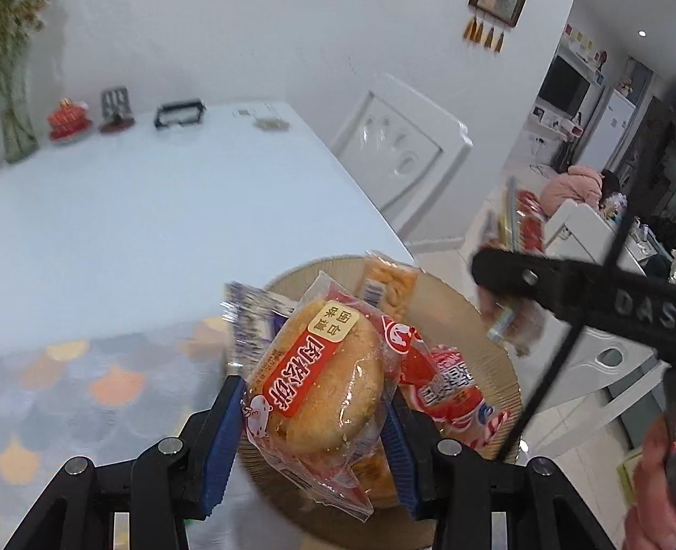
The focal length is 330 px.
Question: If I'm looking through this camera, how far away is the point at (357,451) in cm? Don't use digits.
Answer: Ten centimetres

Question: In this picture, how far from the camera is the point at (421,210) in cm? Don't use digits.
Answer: Fifty-six centimetres

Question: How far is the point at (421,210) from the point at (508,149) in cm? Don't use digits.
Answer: Ninety-four centimetres

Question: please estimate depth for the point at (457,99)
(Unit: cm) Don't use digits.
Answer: Ninety-three centimetres

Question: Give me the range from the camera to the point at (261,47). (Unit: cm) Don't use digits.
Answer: Sixty-five centimetres

